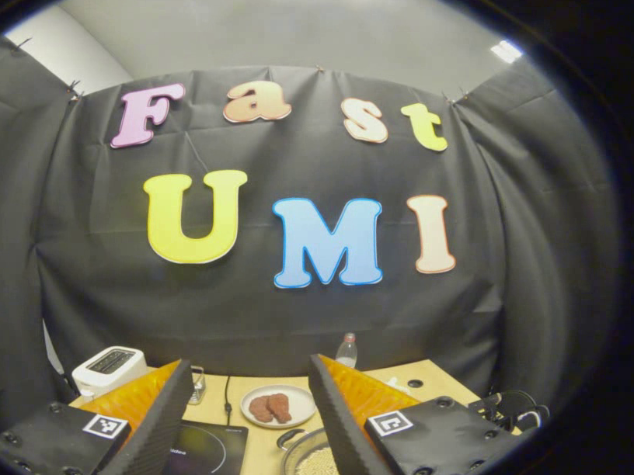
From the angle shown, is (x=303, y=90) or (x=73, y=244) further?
(x=303, y=90)

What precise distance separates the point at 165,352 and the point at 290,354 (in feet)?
1.437

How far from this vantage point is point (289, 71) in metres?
0.836

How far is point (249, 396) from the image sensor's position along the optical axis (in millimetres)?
561

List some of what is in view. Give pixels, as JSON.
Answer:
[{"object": "pot", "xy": [292, 457]}, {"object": "cooktop", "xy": [199, 466]}]

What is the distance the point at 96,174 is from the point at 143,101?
1.303ft

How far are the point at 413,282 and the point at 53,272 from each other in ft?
4.505

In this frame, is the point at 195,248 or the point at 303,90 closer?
the point at 195,248

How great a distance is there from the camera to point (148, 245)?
647mm

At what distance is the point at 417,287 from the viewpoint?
0.843 meters

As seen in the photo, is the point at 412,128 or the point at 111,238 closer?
the point at 111,238

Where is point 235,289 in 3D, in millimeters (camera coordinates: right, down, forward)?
(-243, 180, 711)

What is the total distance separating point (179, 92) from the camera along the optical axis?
718 millimetres

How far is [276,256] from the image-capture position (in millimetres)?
742

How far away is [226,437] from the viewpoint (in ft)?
1.113

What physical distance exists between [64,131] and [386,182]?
1.367m

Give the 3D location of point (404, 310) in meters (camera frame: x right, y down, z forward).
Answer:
(0.332, 0.285, 0.828)

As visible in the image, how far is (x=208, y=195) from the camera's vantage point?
2.330 ft
